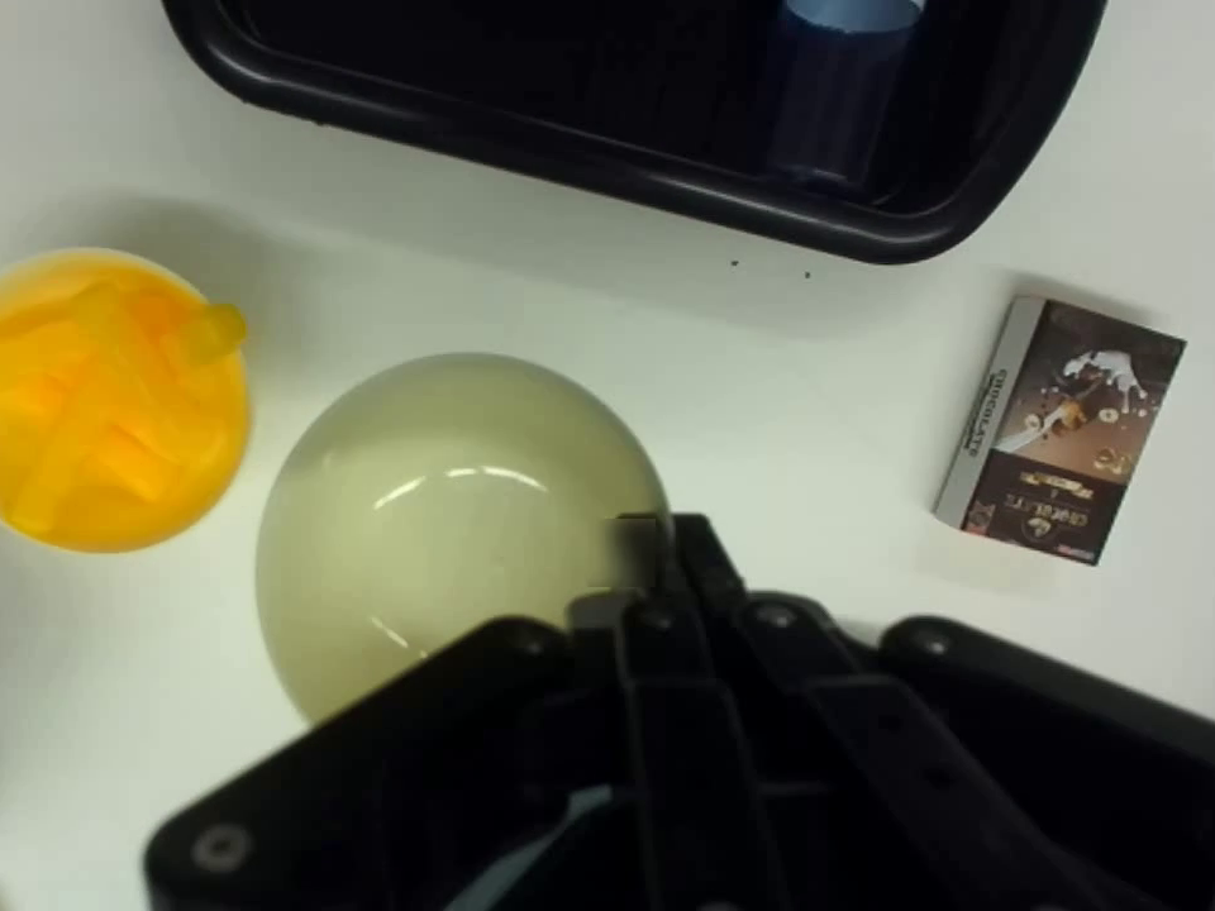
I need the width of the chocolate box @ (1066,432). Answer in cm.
5.3 cm
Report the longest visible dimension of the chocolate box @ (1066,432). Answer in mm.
76 mm
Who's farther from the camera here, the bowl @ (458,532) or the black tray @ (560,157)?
The black tray
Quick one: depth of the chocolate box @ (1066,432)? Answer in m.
0.291 m
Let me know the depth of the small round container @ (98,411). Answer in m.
0.248 m
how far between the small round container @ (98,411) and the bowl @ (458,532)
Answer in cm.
10.8 cm
